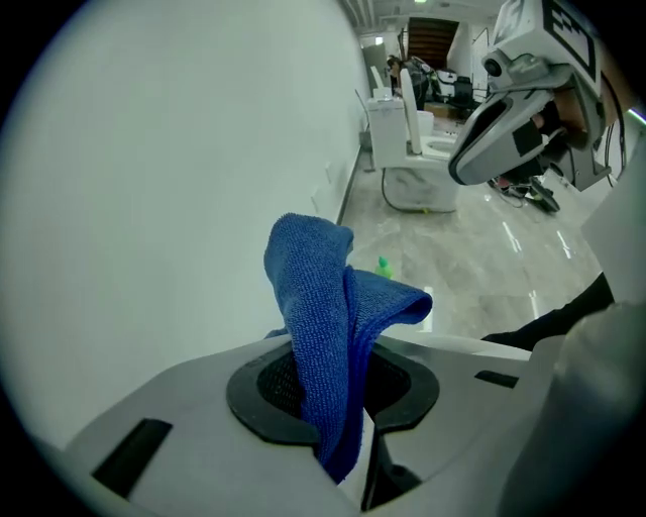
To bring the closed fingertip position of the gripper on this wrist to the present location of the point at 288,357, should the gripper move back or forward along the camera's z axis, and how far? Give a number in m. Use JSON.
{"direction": "back", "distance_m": 0.041}

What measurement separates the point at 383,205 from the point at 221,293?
112.0 centimetres

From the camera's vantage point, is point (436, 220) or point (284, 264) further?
point (436, 220)

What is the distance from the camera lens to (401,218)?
3.139ft

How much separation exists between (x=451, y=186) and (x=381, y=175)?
70.6cm

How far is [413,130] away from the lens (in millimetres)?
547

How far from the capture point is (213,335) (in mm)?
261

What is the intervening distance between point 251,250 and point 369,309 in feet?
1.169

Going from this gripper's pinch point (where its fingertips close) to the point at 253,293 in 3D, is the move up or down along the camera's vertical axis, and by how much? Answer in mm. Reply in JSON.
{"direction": "down", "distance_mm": 42}

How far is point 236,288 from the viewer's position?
1.063 feet

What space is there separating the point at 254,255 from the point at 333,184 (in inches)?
27.51

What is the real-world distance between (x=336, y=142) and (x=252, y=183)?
0.820m

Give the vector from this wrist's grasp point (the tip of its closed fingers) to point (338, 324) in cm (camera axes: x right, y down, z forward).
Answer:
(-0.2, -2.0, -3.8)

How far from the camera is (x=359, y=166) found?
1.451m

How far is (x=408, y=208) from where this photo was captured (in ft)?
3.165

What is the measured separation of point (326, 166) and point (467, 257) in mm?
938

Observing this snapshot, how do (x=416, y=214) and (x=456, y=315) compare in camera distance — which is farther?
(x=416, y=214)

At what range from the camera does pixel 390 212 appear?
1.012 m

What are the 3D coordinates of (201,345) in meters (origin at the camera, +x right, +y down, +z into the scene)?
(-0.252, 0.179, 0.231)

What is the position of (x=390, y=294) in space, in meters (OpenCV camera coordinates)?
(0.040, 0.023, 0.091)

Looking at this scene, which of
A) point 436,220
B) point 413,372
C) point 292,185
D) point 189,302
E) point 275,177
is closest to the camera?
point 413,372

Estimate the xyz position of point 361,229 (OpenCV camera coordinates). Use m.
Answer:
(0.234, -0.183, 0.988)

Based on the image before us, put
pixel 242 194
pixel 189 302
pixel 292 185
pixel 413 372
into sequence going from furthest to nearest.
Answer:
pixel 292 185 → pixel 242 194 → pixel 189 302 → pixel 413 372

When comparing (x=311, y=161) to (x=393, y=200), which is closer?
(x=311, y=161)

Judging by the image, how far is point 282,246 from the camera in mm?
100

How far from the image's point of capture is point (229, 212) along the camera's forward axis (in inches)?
11.61

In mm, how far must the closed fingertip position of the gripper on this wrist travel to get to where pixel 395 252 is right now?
816
